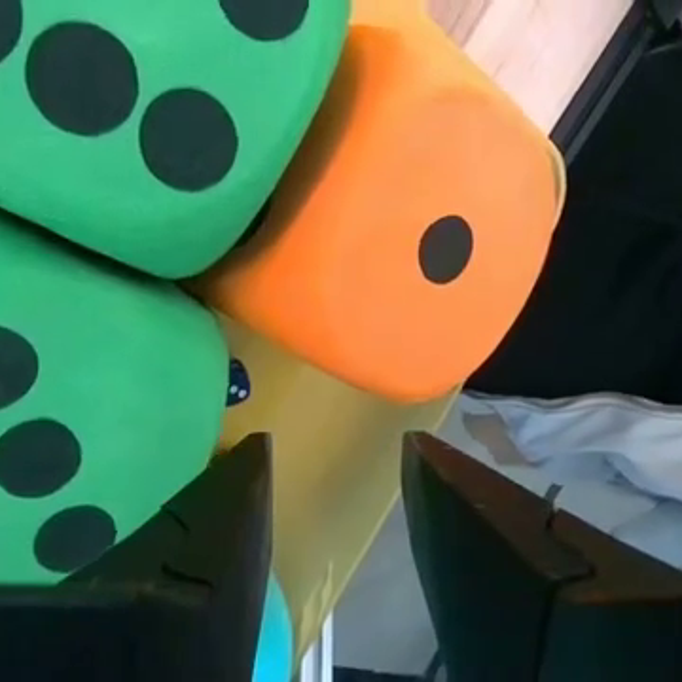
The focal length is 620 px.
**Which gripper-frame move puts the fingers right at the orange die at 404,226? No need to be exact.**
2 cm right, 3 cm up, 5 cm forward

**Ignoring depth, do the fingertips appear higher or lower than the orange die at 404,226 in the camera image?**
lower

